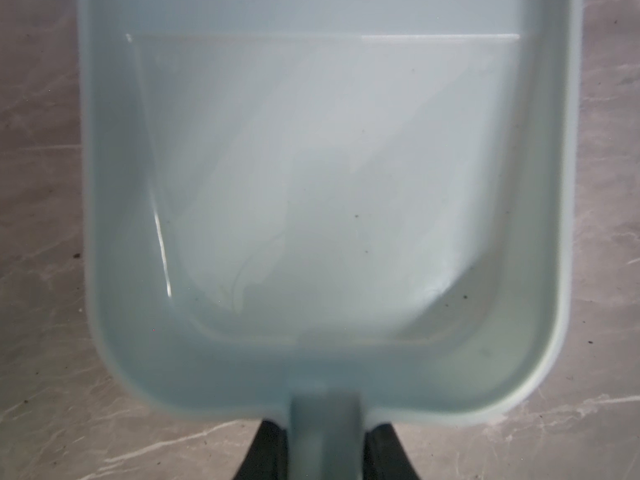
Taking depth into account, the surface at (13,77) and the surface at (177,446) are 19.6 centimeters apart.
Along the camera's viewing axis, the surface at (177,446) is 16.1 centimeters out.
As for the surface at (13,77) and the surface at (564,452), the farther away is the surface at (564,452).
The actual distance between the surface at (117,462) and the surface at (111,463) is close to 0.4 centimeters.
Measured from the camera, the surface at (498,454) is 16.3 centimeters away.
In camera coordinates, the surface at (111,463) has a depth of 16.2 centimeters.
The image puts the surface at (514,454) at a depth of 16.3 centimeters.
